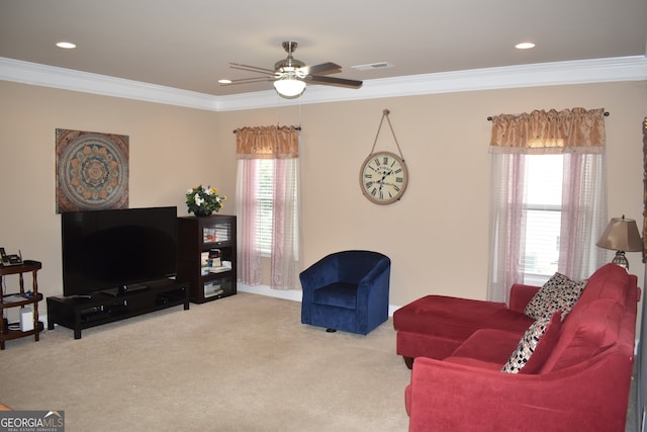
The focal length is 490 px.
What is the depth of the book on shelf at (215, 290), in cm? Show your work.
Opposite edges: (204, 290), (223, 290)
Real span ≈ 26.4 cm
Span in the image = 223 - 204 = 19 px
Depth = focal length × real span / span in the image = 490 × 26.4 / 19 = 680.8 cm
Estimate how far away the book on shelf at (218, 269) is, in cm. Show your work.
Opposite edges: (208, 270), (231, 268)
Real span ≈ 30.8 cm
Span in the image = √((231 - 208)² + (270 - 268)²) = 23 px
Depth = focal length × real span / span in the image = 490 × 30.8 / 23 = 656.2 cm
